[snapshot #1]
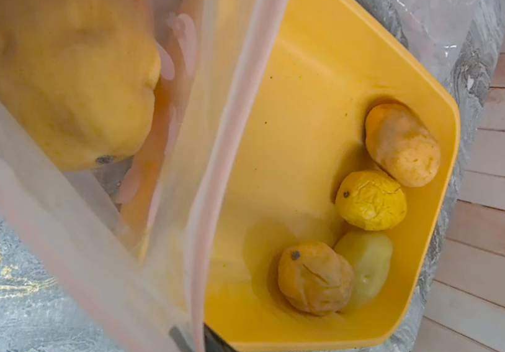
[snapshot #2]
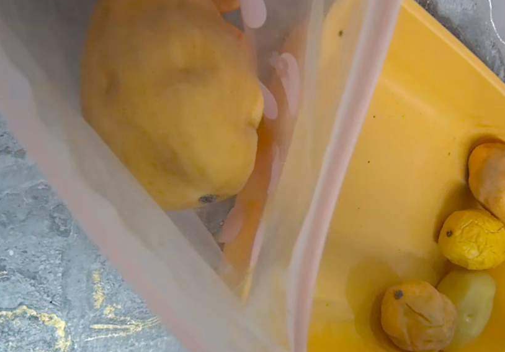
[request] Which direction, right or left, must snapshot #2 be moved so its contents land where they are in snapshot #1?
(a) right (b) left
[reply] b
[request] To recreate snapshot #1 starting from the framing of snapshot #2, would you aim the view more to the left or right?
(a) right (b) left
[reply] a
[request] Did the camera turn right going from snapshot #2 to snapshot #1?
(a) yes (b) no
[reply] a
